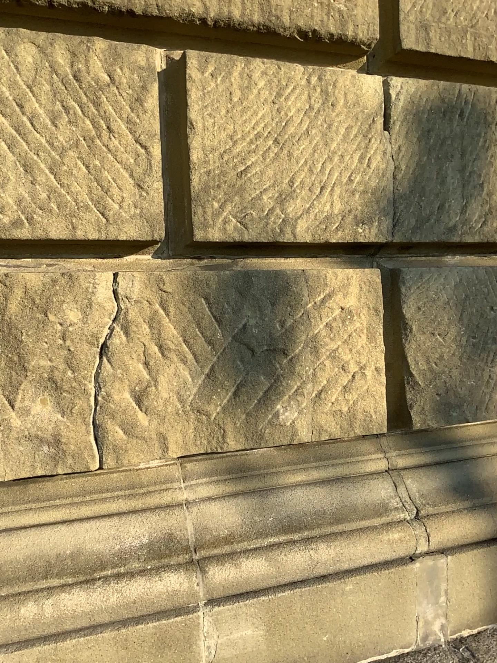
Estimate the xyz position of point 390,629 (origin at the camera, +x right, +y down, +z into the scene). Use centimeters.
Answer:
(36, 76, 137)

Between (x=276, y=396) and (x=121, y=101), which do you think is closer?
(x=121, y=101)

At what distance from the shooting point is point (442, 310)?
5.05 feet

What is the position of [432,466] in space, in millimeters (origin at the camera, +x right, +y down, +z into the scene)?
(524, 402, 1559)

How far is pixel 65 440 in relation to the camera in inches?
47.4

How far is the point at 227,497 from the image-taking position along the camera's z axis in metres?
1.37

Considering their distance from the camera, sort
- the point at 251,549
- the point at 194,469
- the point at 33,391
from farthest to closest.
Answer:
1. the point at 194,469
2. the point at 251,549
3. the point at 33,391

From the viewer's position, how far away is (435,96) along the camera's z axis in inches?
59.4

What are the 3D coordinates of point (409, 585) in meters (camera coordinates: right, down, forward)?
(0.41, 0.66, 1.39)

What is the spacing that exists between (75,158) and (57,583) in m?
0.90

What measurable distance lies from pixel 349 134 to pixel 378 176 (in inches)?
5.2

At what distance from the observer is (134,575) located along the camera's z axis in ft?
3.92

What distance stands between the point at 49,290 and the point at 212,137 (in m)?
0.52

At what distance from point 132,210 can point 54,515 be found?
72 centimetres

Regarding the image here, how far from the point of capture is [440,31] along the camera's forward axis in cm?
152

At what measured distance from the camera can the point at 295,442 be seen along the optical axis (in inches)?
55.5

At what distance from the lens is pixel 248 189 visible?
4.38 feet

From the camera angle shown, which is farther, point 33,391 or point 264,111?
point 264,111

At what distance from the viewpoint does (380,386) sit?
1466 mm

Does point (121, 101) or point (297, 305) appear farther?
point (297, 305)

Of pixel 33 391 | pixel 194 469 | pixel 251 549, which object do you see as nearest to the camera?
pixel 33 391

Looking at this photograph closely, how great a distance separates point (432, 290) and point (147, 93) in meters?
0.90

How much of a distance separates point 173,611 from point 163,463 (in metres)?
0.32
